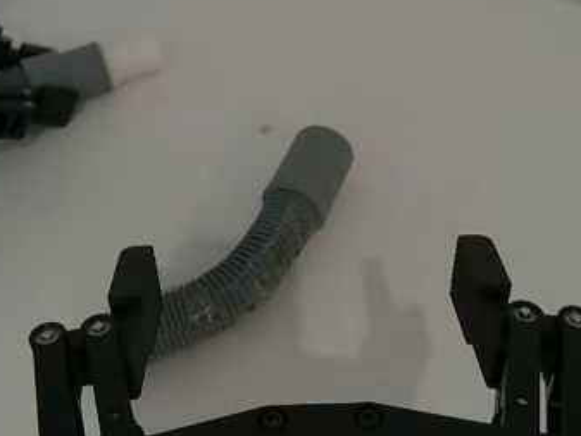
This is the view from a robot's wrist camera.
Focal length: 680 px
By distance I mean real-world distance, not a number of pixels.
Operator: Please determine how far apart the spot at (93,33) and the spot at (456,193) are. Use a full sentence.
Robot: The spot at (456,193) lies at a distance from the spot at (93,33) of about 21.3 cm.
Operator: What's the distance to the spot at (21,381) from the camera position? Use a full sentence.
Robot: The z-distance from the camera to the spot at (21,381) is 26.2 cm.
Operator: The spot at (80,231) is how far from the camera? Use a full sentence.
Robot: The range from the camera to the spot at (80,231) is 29.9 cm.
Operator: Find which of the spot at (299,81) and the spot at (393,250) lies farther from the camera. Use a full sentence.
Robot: Comparing how far the spot at (299,81) and the spot at (393,250) are from the camera, the farther is the spot at (299,81).
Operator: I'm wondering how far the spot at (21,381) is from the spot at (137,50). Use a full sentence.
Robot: The direct distance between the spot at (137,50) and the spot at (21,381) works out to 17.5 cm.
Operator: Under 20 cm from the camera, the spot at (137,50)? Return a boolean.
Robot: false
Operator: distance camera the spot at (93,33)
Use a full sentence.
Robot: The spot at (93,33) appears at a camera distance of 36.9 cm.
